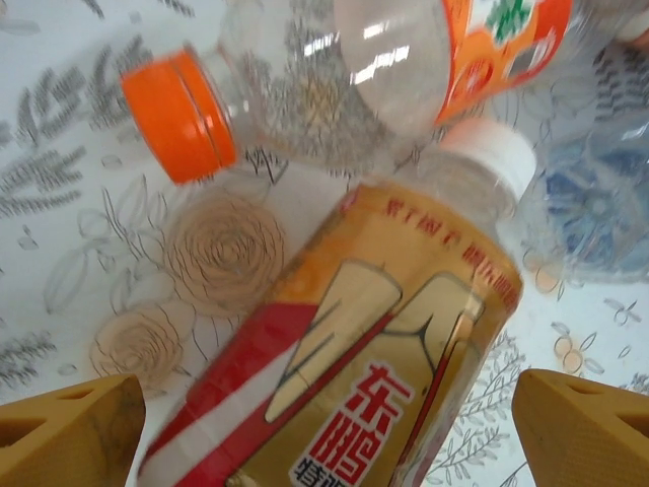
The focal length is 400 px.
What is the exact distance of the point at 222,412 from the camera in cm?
8.2

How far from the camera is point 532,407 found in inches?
3.40

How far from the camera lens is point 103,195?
127 millimetres

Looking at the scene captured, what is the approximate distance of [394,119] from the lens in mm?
110

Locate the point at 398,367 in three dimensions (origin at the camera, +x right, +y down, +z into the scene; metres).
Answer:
(0.016, 0.026, 0.084)

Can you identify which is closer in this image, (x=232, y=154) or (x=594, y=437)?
(x=594, y=437)

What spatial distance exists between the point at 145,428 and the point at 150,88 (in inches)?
4.03

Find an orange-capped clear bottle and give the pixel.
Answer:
[255,100]

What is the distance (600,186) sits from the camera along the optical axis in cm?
13.6

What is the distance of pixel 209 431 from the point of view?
8.0cm

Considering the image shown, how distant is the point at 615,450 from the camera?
2.47 inches

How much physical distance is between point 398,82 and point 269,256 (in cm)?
6.9

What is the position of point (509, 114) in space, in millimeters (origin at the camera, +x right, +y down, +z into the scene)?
(78, -53, 163)

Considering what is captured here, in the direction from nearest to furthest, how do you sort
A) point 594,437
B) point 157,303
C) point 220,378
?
point 594,437, point 220,378, point 157,303

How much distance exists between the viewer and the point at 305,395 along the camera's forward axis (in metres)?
0.080

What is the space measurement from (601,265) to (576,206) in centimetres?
2.6

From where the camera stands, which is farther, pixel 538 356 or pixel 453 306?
pixel 538 356

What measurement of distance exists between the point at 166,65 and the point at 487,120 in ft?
0.291
